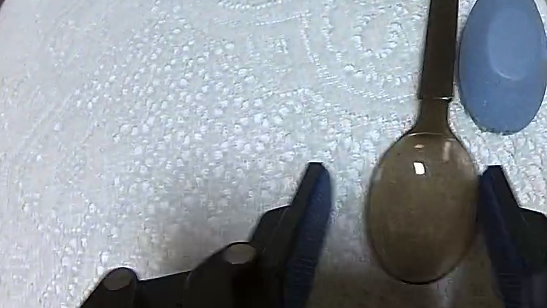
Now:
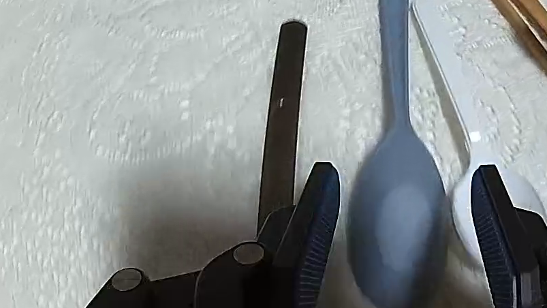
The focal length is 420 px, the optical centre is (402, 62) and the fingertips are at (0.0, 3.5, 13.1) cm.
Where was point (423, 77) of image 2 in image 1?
out of view
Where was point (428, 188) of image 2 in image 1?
[532, 20]
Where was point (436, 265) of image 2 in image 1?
[539, 84]
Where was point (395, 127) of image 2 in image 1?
out of view
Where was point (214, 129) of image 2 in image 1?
out of view
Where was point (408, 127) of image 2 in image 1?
out of view
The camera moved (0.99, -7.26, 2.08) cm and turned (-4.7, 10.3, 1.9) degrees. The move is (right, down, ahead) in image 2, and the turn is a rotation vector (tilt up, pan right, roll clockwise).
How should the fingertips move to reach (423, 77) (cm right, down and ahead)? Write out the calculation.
In image 1: out of view, so can't triangulate
Depth ≈ 17.9 cm
Right of the camera = (x - centre x) × depth / focal length = (423 - 402) × 17.9 / 420 = 0.9 cm
Down from the camera = (y - centre y) × depth / focal length = (77 - 62) × 17.9 / 420 = 0.6 cm
From the fingertips = (right, down, depth) - fingertips = (0.9, 0.6, 17.9) - (0.0, 3.5, 13.1) = (0.9, -2.9, 4.8) cm
Is that point where the fingertips would close? no
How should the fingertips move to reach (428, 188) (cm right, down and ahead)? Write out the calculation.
In image 1: (532, 20)
Lens distortion: small
With the camera's turn undone = (532, 20) rotated by (4.7, -10.3, -1.9) degrees = (452, -16)
Shift in y = -16 - 188 = -204 px
Pixels from centre = -16 - 62 = -78 px
Depth = (focal length × move down - pixels from centre × move ahead) / shift = (420 × (-7.26) - (-78) × 2.08) / (-204) = (-3049.2 - (-162.24)) / (-204) = -2886.96 / (-204) = 14.2 cm
Right of the camera = (x - centre x) × depth / focal length = (428 - 402) × 14.2 / 420 = 0.9 cm
Down from the camera = (y - centre y) × depth / focal length = (188 - 62) × 14.2 / 420 = 4.3 cm
From the fingertips = (right, down, depth) - fingertips = (0.9, 4.3, 14.2) - (0.0, 3.5, 13.1) = (0.9, 0.8, 1.1) cm
Is that point where the fingertips would close? maybe
